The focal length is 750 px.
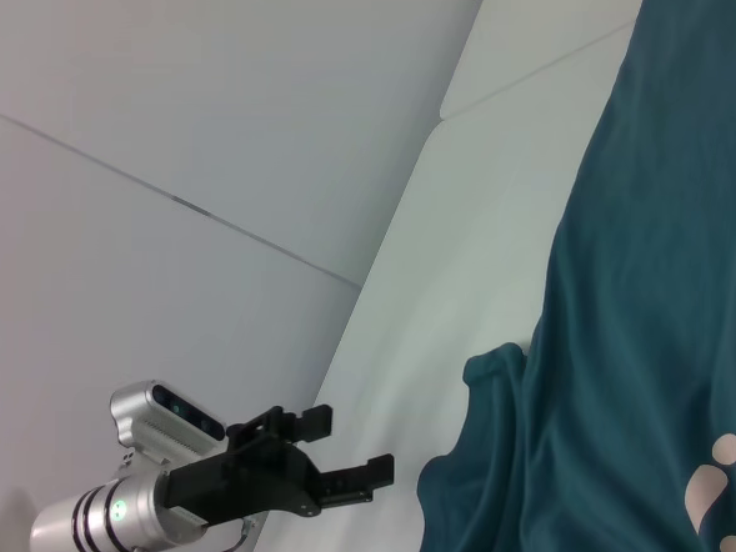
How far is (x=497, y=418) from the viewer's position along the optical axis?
46.4 cm

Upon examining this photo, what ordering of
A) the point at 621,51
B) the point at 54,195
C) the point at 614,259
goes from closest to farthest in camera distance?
1. the point at 614,259
2. the point at 621,51
3. the point at 54,195

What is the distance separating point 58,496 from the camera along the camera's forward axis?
0.776 metres

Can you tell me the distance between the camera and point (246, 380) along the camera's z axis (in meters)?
0.854

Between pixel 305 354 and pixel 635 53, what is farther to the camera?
pixel 305 354

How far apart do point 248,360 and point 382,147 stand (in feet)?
0.979

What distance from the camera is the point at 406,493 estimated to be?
0.551 m

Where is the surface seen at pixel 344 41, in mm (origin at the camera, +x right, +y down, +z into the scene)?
(-28, -275, 891)

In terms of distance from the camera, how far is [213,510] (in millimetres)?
482

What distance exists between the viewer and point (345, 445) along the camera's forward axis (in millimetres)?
693

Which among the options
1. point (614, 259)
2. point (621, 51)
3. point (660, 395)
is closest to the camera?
point (660, 395)

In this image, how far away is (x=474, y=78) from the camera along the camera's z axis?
81.6 cm

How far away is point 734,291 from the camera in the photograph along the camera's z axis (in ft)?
1.141

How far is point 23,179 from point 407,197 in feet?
1.314

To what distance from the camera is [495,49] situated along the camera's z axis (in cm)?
79.9

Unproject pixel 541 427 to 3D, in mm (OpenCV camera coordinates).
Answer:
(99, 86, 430)

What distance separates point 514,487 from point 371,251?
50.9cm

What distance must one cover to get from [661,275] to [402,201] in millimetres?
473

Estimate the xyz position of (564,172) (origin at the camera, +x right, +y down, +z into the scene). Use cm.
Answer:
(14.3, -7.5, 55.0)

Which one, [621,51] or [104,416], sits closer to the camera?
[621,51]

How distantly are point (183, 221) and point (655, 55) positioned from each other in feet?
1.732

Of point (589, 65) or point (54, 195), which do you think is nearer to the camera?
point (589, 65)

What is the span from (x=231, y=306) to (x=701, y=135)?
562 mm
